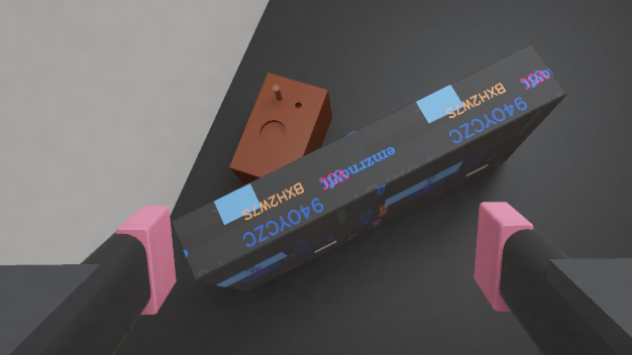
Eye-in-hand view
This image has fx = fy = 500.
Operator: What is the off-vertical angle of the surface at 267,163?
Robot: 90°.
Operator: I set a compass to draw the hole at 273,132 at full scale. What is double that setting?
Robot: 2.0 centimeters.
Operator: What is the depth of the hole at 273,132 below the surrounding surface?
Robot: 0.4 centimeters.
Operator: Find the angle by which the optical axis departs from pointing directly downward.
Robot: 16°.
